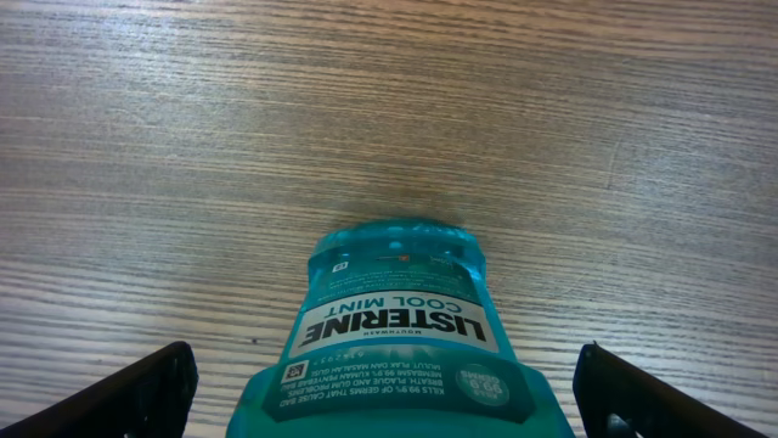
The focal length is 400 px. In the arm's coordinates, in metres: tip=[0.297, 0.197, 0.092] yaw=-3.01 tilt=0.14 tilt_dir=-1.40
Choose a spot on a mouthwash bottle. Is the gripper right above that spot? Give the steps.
Mouthwash bottle: at (398, 366)
Going straight down, the gripper lands at: (384, 362)
Error right in the picture ≈ 0.003 m
Error up in the picture ≈ 0.004 m
Picture right, in the arm's axes = (cos(yaw), sin(yaw)) = (cos(-3.01), sin(-3.01)) = (-0.991, -0.131)
Picture up, in the arm's axes = (-sin(yaw), cos(yaw)) = (0.131, -0.991)
Move = error right · picture right + error up · picture up = 0.003 · (-0.991, -0.131) + 0.004 · (0.131, -0.991) = (-0.002, -0.004) m
Target = tip + move = (0.297, 0.197) + (-0.002, -0.004) = (0.295, 0.193) m
Distance to move = √((-0.002)² + (-0.004)²) = 0.004 m
Lined up (within 0.02 m)? 0.004 < 0.02, so yes
